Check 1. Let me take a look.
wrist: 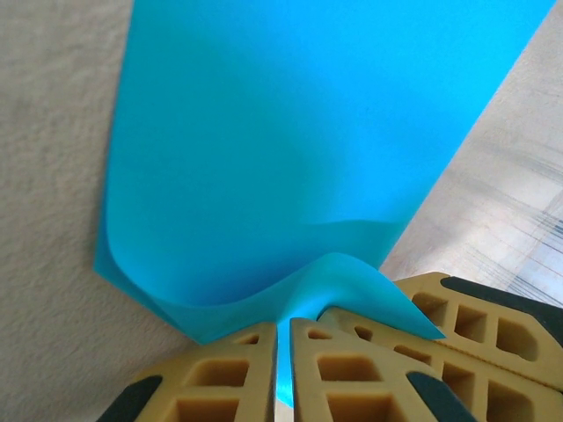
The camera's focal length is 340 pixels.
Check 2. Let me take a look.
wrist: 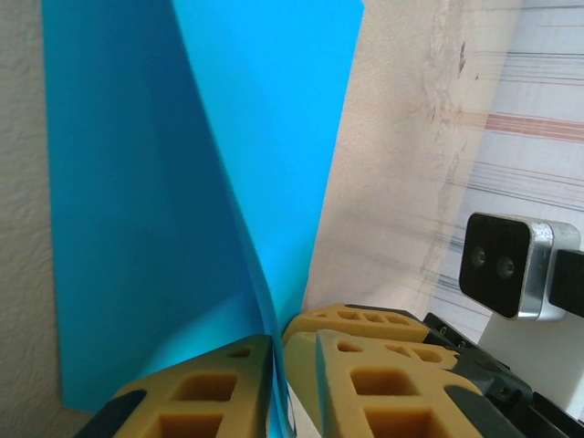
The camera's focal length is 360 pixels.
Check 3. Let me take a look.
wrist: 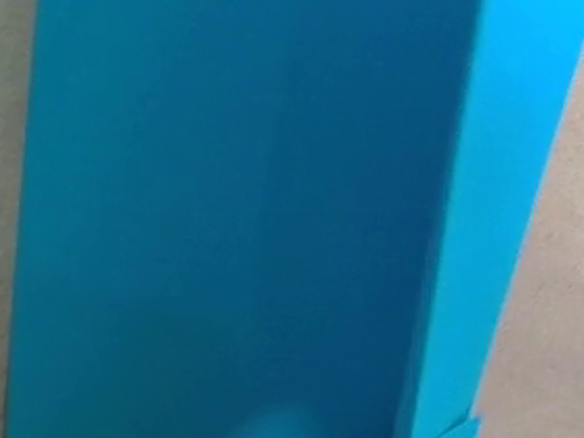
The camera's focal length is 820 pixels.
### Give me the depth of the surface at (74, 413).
3.3 in

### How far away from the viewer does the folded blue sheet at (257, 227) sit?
3.0 in

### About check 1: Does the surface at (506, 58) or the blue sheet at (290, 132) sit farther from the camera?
the surface at (506, 58)

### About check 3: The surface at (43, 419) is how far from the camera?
3.4 in

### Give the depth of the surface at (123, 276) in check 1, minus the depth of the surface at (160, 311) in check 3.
-0.9 in

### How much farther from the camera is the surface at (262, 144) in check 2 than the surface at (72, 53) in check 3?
0.9 in

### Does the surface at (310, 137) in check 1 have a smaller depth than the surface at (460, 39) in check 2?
yes

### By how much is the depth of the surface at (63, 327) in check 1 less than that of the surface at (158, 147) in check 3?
0.9 in

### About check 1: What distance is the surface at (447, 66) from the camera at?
3.2 in

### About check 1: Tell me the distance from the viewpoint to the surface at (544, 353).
3.4 in

